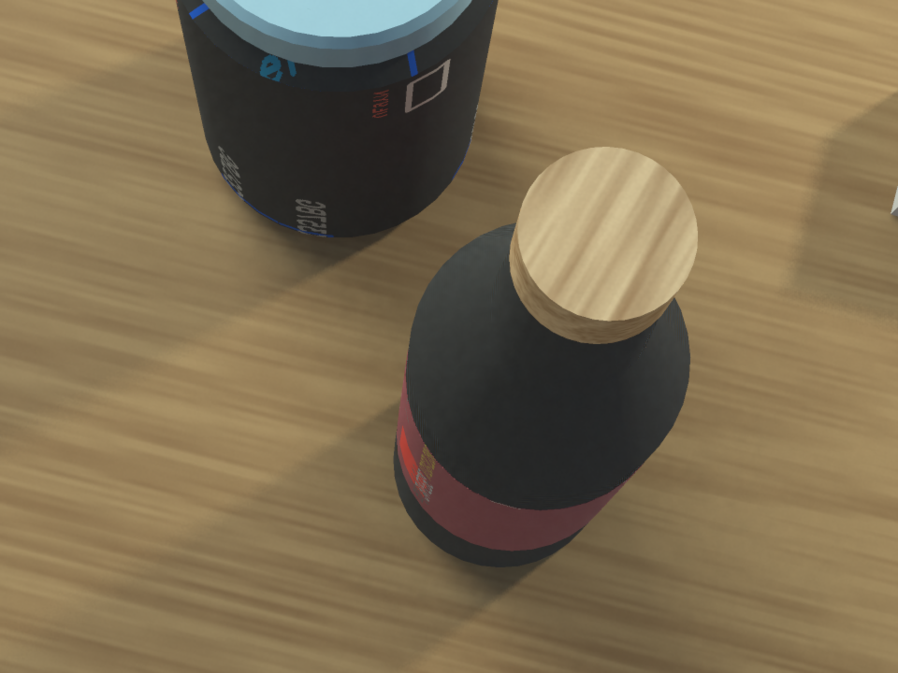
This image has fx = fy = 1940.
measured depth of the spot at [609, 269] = 32 cm
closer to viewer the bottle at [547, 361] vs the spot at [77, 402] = the bottle at [547, 361]
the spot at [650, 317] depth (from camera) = 32 cm
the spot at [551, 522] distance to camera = 45 cm
